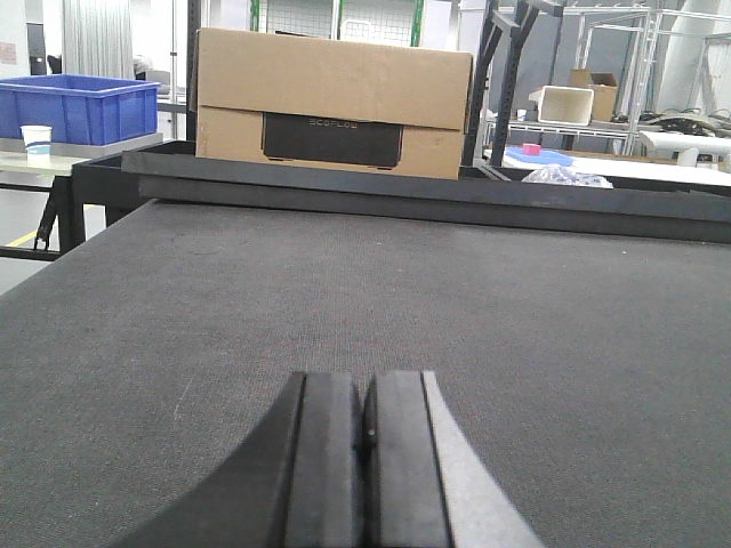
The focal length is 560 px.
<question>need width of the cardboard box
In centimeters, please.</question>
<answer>Maybe 21.6cm.</answer>
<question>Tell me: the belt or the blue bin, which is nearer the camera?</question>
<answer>The belt.</answer>
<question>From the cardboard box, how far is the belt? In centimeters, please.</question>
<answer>It's about 41.1cm.</answer>
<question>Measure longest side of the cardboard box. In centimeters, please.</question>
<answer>About 45.6cm.</answer>
